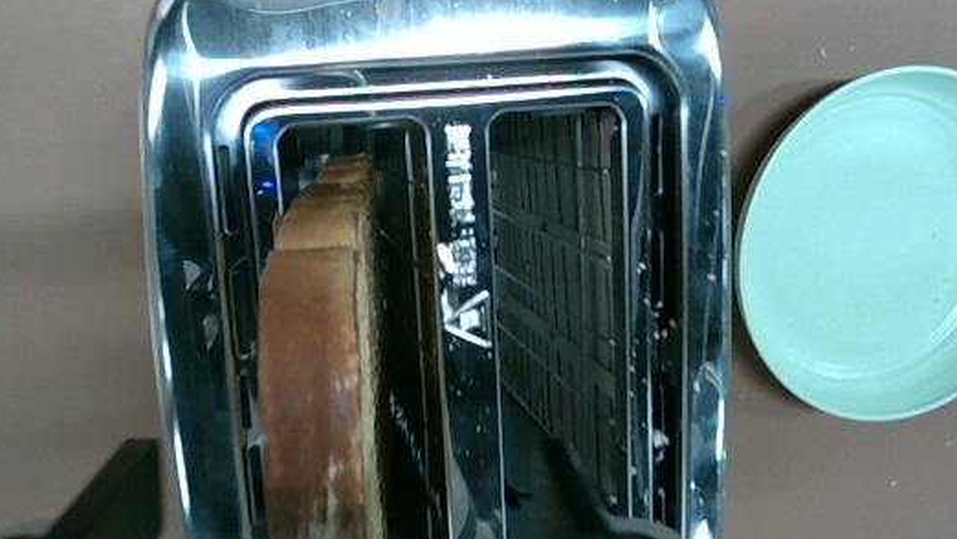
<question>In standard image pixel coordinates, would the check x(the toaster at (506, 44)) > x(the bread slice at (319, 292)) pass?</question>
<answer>yes</answer>
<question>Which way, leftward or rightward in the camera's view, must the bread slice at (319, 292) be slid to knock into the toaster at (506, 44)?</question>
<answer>rightward</answer>
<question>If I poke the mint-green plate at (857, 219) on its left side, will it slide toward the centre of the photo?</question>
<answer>no</answer>
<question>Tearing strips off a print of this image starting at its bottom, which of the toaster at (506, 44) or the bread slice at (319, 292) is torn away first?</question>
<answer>the bread slice</answer>
